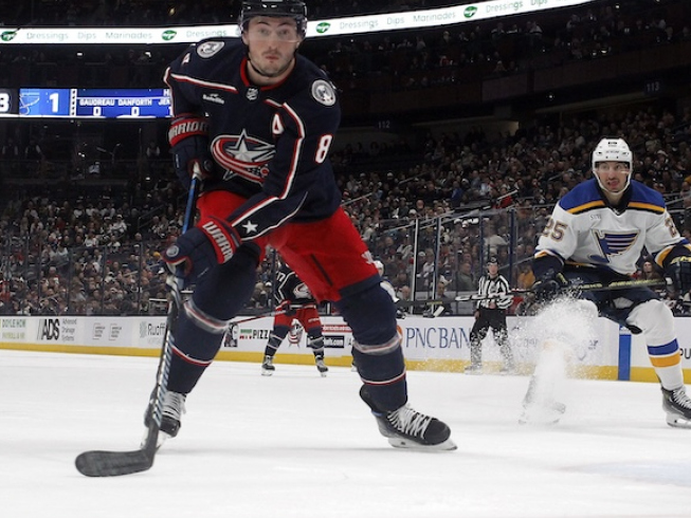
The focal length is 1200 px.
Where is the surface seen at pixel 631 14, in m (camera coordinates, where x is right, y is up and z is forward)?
(6.10, 5.23, 25.84)

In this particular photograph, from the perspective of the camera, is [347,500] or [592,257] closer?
[347,500]

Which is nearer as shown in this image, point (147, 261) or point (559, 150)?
point (147, 261)

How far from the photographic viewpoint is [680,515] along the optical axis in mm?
2826

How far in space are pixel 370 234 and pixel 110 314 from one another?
5891 mm

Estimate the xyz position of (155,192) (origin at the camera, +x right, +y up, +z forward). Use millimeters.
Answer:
(-4950, 1720, 30932)

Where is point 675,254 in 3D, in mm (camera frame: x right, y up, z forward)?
(1810, 26, 6647)

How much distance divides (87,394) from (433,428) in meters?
3.93

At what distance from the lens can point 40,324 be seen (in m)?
21.4

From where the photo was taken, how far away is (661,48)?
24313 millimetres

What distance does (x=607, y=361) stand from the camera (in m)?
13.3

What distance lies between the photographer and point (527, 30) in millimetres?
28514

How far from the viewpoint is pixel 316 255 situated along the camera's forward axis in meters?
4.31

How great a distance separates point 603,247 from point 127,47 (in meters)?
28.3

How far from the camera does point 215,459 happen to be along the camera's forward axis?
3904mm

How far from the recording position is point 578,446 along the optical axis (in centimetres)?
485

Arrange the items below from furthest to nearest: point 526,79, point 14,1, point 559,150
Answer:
point 14,1, point 526,79, point 559,150

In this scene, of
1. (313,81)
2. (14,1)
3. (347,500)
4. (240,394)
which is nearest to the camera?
(347,500)

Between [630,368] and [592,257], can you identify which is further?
[630,368]

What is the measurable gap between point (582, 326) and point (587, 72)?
20.1 metres

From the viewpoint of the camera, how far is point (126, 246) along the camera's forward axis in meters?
18.5

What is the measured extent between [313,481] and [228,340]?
14.4m

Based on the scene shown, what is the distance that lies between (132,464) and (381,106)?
2763 centimetres
